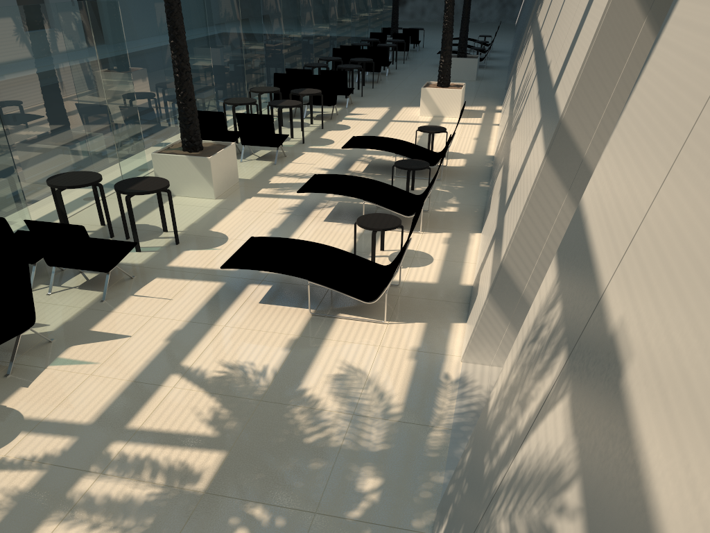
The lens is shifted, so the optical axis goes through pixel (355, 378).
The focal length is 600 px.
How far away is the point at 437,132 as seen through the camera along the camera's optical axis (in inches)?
451

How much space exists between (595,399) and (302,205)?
8281mm

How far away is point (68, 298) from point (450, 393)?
440cm

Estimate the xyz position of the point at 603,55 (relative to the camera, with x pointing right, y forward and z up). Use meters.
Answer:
(1.71, 4.15, 2.22)

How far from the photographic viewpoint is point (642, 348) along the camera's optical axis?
5.07 feet

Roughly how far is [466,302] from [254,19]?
10381 millimetres

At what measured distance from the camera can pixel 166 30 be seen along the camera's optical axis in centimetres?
1070

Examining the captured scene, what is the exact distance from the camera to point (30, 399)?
5.20 metres

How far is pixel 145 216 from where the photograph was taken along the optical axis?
8.97 metres

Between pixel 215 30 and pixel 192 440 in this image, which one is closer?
pixel 192 440

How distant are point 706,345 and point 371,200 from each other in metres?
7.61

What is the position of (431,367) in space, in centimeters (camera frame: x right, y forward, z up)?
(72, 567, 11)

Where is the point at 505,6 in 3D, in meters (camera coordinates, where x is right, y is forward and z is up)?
(9.77, 39.34, 24.22)

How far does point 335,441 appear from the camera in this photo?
477cm

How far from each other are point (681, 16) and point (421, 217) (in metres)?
6.26

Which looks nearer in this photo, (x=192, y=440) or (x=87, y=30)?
(x=192, y=440)

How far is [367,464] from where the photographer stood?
4.56m

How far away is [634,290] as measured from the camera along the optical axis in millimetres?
1734

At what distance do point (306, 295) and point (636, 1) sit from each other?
4.07 meters

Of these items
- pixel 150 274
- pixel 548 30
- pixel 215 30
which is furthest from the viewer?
pixel 215 30

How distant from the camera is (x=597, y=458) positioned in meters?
1.60

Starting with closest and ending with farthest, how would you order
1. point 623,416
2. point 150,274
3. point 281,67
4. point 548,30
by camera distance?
point 623,416, point 150,274, point 548,30, point 281,67

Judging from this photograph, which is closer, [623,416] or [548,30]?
[623,416]
